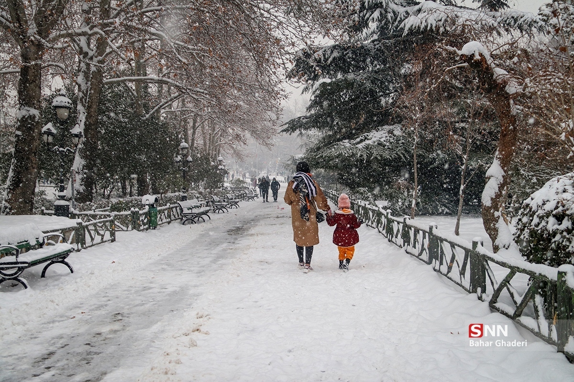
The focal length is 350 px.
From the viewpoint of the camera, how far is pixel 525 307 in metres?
3.96

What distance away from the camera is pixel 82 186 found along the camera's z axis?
13242 millimetres

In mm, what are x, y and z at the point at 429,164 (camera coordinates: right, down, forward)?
(7227, -1368, 17828)

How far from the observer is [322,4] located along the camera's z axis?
10633 mm

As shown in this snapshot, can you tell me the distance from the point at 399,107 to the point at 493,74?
915cm

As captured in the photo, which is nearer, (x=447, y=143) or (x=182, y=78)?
(x=447, y=143)

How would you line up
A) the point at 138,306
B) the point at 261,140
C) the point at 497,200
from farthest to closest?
the point at 261,140
the point at 497,200
the point at 138,306

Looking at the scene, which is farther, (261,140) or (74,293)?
(261,140)

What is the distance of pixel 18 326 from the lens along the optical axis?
4312 millimetres

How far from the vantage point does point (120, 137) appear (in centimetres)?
1631

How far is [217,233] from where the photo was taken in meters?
12.4

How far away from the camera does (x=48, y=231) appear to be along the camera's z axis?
730 centimetres

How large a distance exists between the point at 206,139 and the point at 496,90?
38556 millimetres

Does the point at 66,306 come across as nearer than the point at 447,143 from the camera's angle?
Yes

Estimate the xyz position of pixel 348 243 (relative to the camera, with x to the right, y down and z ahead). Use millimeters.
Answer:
(1189, 1022, 6812)

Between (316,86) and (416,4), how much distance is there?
601cm

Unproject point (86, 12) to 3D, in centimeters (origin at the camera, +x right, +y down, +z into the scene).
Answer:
(-653, -583, 1149)

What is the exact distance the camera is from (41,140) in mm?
14445

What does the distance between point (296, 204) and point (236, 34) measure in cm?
757

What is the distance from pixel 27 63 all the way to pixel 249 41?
574cm

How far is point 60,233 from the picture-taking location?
788cm

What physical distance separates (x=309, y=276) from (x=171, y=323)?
113 inches

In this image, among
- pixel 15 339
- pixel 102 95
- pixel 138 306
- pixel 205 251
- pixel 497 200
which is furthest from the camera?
pixel 102 95
